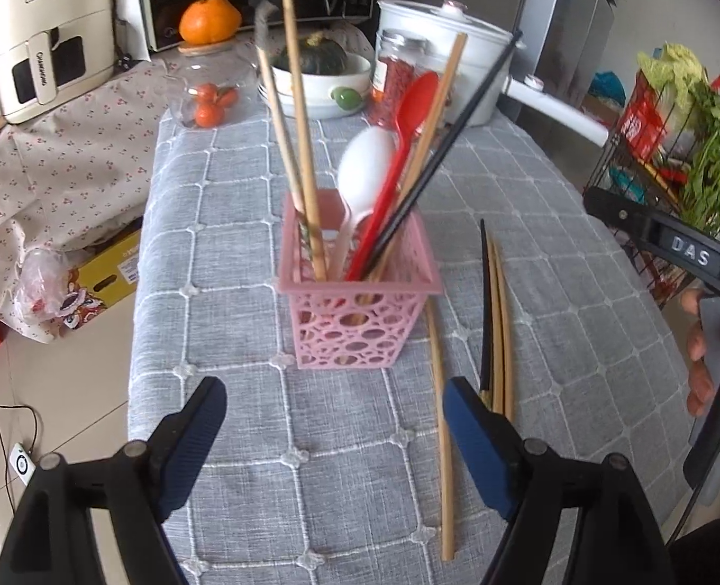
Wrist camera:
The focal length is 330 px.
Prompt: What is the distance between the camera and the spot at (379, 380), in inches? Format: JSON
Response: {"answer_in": 8.8}

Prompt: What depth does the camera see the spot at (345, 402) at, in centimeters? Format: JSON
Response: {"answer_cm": 21.1}

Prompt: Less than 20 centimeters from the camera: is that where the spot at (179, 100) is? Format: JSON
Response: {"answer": false}

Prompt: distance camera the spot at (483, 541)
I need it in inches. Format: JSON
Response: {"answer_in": 6.3}

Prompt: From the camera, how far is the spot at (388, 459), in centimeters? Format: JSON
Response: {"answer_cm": 19.0}

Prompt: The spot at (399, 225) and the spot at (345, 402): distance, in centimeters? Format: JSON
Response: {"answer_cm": 12.0}

